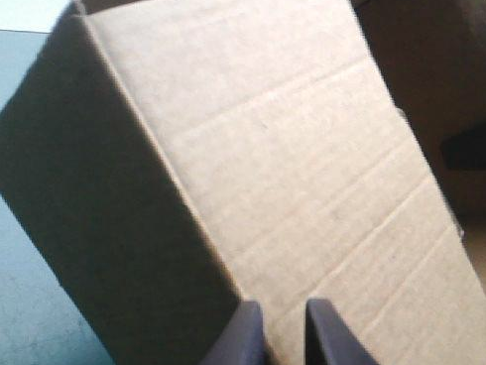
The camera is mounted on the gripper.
Where is the box at (197, 152) left-right relative to the gripper fingers, and how far in cm? Answer in JSON. Positive means right.

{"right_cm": -2.3}

What is the forward (approach-axis) distance from the jaw tips to the box at (197, 152) in cm? Answer in JSON.

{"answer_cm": 2.2}

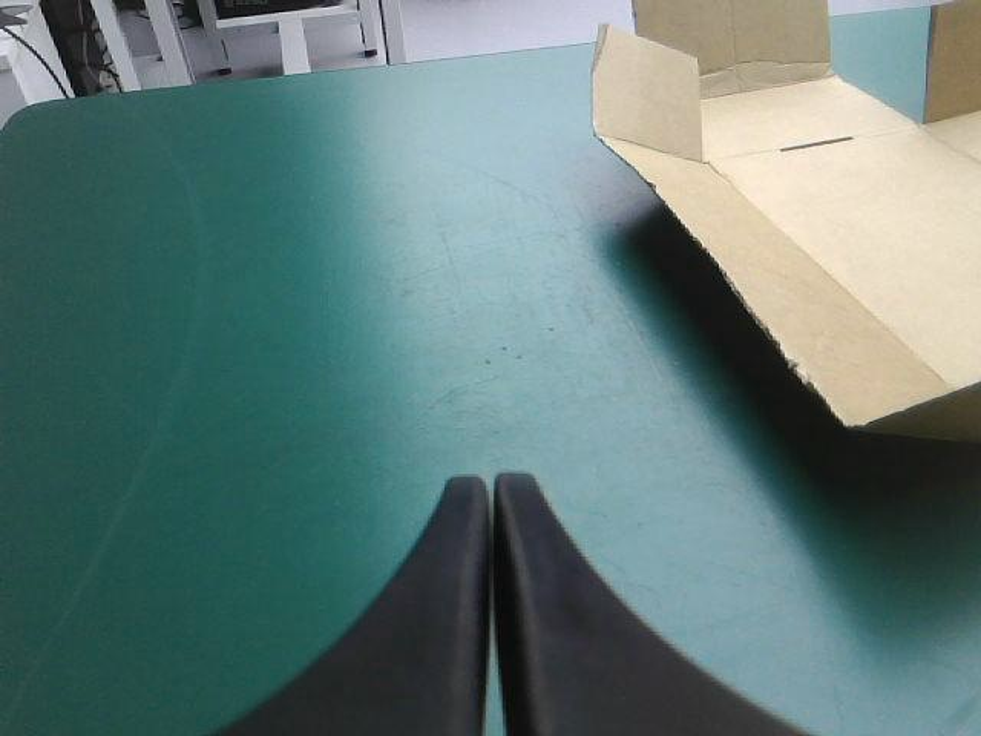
Where is the box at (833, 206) left-right relative to the gripper fingers, and how far in cm? Answer in JSON. Count right as positive.

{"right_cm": 21.8}

What is the forward (approach-axis) distance from the jaw tips to the box in cm? Answer in JSON.

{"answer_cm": 36.9}

